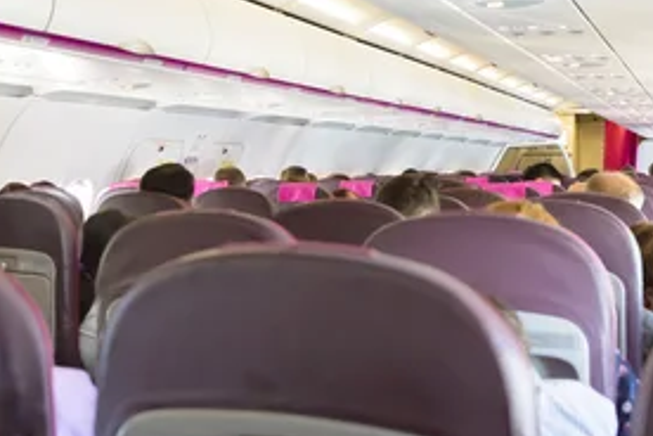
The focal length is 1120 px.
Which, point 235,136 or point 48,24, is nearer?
point 48,24

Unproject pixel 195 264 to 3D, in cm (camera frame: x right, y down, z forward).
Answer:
(-21, 7, 178)

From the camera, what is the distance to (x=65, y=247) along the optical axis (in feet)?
17.0

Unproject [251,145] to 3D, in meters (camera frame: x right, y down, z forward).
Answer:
(-1.03, -1.00, 15.53)

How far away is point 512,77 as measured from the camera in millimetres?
17987

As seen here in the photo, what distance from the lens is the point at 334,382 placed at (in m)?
1.71

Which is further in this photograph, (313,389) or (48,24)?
(48,24)

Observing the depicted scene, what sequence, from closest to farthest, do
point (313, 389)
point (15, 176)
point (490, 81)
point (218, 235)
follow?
point (313, 389)
point (218, 235)
point (15, 176)
point (490, 81)

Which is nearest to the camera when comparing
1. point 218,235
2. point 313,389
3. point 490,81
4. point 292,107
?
point 313,389

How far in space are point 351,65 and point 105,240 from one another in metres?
7.74

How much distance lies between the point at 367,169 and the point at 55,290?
56.5 ft

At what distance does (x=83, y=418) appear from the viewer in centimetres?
246

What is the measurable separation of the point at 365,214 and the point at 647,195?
5873 mm

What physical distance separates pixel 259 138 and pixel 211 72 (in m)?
5.92

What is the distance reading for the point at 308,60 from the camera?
11461mm

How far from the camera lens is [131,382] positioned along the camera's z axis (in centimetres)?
187

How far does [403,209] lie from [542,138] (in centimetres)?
2776

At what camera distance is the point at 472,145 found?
2847 centimetres

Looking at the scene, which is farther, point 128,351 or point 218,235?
point 218,235

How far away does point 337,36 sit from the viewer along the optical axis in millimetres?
12597

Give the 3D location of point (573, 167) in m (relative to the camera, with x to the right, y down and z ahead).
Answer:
(7.71, -1.60, 35.30)

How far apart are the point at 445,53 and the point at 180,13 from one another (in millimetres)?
7343

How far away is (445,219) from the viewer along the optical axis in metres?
3.38
